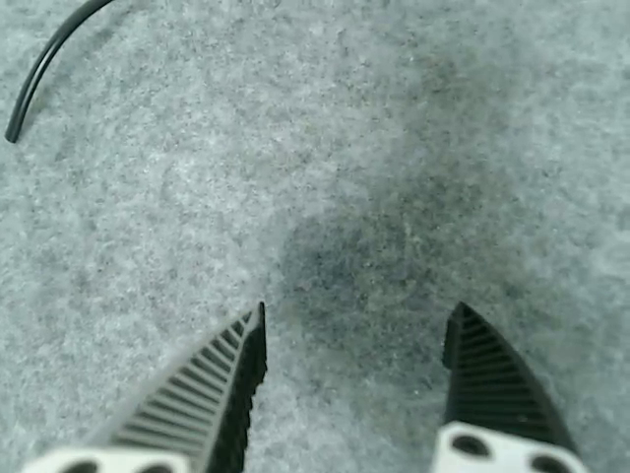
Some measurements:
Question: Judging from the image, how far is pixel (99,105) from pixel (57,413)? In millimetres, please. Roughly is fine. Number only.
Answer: 111

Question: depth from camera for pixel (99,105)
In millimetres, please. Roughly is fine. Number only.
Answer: 166

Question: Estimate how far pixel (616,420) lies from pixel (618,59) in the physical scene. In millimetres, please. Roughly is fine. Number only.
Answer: 118

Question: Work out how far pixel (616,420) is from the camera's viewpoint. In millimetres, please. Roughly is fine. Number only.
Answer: 137

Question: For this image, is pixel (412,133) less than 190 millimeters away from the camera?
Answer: Yep.

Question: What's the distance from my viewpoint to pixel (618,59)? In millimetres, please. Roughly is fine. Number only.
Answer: 150

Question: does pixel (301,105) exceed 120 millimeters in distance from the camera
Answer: Yep.

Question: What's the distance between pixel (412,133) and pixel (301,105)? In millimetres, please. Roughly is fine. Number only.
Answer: 40

